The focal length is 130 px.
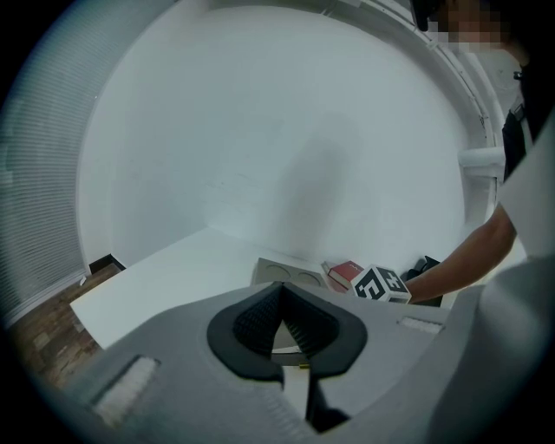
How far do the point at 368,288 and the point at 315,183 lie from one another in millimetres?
495

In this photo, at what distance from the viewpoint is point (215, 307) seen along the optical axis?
0.060 meters

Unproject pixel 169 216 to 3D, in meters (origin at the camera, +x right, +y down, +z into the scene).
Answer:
(-0.604, -0.025, 0.601)

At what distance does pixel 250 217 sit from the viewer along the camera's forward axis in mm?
613

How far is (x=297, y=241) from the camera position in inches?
25.16

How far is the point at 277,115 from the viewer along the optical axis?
51.0 cm

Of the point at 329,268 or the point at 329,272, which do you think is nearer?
the point at 329,272

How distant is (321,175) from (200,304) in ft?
2.037

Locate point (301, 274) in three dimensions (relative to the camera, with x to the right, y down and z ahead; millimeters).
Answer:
(77, 183, 425)

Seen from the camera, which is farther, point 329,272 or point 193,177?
point 193,177

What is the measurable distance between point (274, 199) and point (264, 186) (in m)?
0.071

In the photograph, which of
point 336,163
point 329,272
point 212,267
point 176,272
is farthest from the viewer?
point 336,163

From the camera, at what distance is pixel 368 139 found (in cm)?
52.9

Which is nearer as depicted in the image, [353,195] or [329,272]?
[329,272]

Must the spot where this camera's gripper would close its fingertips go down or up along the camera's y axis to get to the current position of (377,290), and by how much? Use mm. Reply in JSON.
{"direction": "down", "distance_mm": 52}

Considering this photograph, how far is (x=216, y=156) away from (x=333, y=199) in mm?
593

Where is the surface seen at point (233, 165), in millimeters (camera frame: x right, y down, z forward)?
(-208, -257, 558)

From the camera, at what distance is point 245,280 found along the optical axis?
369 millimetres

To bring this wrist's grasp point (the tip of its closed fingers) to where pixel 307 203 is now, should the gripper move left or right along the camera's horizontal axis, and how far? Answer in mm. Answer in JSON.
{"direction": "right", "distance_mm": 125}

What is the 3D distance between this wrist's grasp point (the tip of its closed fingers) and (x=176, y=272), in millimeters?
338

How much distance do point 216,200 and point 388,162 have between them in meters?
0.926

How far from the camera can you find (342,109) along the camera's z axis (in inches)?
19.62

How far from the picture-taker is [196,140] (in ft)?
1.711

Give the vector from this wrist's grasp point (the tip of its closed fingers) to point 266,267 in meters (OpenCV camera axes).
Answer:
(-0.047, 0.094, 0.289)

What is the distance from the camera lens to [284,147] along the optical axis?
545mm

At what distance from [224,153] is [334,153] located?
515mm

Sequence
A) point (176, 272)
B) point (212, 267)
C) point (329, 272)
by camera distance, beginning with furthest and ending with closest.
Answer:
point (329, 272), point (212, 267), point (176, 272)
